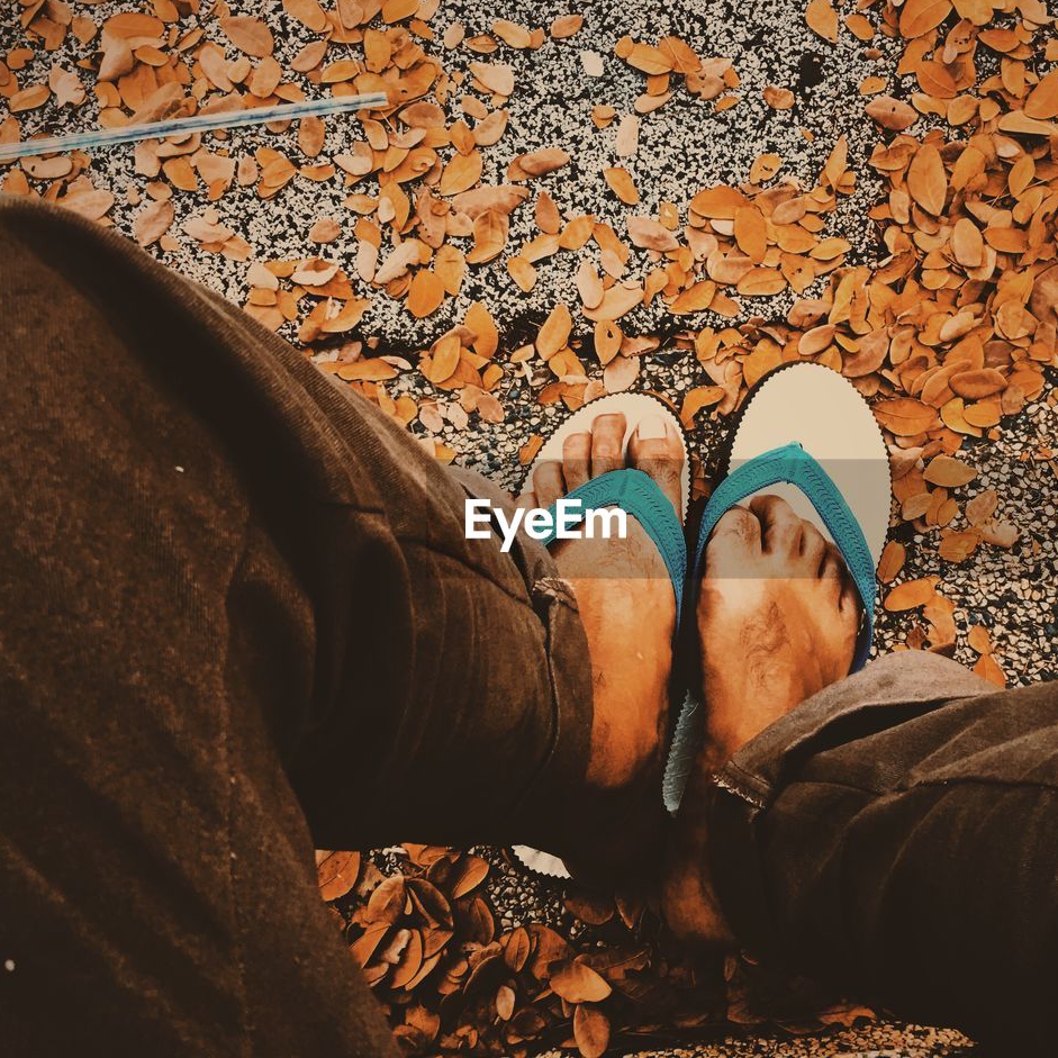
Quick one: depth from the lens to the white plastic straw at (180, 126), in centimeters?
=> 59.5 cm or so.
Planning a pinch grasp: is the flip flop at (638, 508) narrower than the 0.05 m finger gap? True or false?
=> false
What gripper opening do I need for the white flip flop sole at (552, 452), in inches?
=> I'd say 3.4 in.
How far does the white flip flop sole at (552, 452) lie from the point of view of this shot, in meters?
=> Roughly 0.585 m from the viewpoint.
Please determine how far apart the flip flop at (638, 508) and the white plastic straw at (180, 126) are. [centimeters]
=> Roughly 32.7 cm.
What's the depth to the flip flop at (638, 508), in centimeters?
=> Approximately 56.0 cm.
